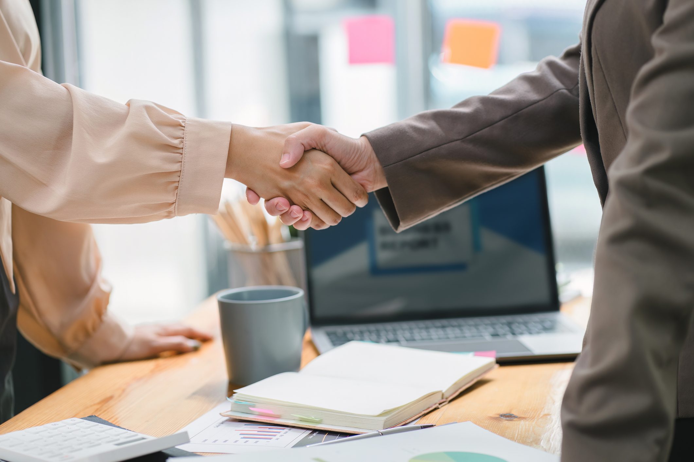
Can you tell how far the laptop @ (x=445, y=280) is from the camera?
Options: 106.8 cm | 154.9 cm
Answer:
106.8 cm
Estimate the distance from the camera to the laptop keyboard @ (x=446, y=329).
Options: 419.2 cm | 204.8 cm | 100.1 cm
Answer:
100.1 cm
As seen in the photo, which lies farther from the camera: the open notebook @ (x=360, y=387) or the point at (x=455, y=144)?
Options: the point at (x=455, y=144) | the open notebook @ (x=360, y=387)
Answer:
the point at (x=455, y=144)
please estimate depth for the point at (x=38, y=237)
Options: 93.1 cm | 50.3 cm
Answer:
93.1 cm
